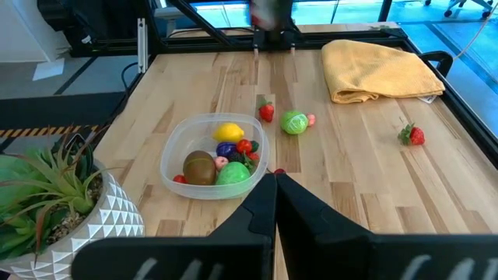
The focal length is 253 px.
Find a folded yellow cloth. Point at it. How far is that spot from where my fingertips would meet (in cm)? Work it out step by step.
Where the fingertips would meet: at (278, 183), depth ≈ 10.9 cm
Folded yellow cloth: at (381, 70), depth ≈ 56.1 cm
Ahead = object depth − fingertip depth = 56.1 − 10.9 = 45.2 cm
Right of the fingertips ≈ 27.3 cm
Down from the fingertips ≈ -17.6 cm
Total distance = √(ahead² + right² + down²) = √(45.2² + 27.3² + (-17.6)²) = 55.7 cm
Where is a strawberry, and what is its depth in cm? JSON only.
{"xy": [266, 111], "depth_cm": 50.9}
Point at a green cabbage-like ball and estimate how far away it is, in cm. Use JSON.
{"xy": [294, 122], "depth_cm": 46.4}
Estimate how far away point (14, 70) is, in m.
2.387
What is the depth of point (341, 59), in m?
0.624
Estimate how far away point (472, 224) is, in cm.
34.7
